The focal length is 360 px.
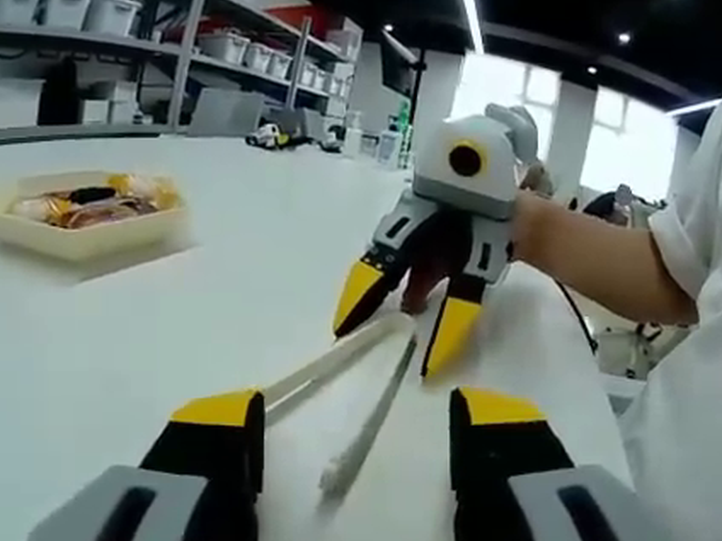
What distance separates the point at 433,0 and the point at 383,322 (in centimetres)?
459.3

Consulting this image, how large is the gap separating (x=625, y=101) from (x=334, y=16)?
14.116 feet

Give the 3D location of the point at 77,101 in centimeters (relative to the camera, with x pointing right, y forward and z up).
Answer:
(-178.9, 153.9, 101.0)

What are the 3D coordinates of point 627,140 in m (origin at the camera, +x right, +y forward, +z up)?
(3.823, 3.825, 1.734)

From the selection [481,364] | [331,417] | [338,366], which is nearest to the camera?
[331,417]

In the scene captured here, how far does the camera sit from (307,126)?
279.0 cm

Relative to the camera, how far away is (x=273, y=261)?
1.001 feet

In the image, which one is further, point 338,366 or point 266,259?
point 266,259

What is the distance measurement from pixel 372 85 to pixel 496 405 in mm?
5316

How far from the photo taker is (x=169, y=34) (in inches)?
77.47

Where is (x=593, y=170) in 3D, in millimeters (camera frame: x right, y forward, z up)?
(3276, 4134, 1310)

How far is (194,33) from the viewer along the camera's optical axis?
182.0cm

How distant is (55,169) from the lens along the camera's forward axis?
0.42m

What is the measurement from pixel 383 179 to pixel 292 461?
2.943 ft

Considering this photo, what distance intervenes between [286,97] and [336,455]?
3611mm

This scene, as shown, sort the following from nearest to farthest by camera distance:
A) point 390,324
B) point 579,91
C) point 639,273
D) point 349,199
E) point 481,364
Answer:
point 481,364 → point 390,324 → point 639,273 → point 349,199 → point 579,91

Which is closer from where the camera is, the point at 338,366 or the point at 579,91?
the point at 338,366

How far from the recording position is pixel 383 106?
15.372 ft

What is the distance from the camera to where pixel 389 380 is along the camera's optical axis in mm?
187

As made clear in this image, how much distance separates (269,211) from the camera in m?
0.45

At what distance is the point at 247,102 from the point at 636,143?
16.497 ft

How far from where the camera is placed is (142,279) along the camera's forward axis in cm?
21.9

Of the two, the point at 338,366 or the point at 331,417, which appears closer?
the point at 331,417
